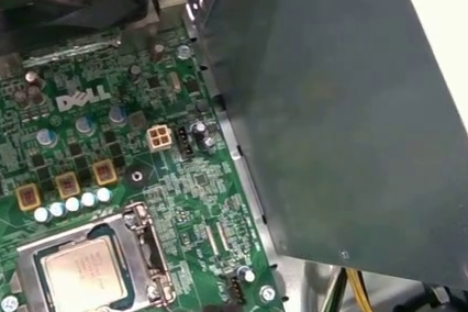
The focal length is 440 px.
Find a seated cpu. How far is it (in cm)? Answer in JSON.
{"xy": [89, 275], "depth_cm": 20.1}
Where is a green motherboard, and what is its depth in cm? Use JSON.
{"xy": [33, 163], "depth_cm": 21.1}
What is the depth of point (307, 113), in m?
0.156
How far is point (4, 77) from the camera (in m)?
0.212
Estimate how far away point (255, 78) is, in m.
0.191
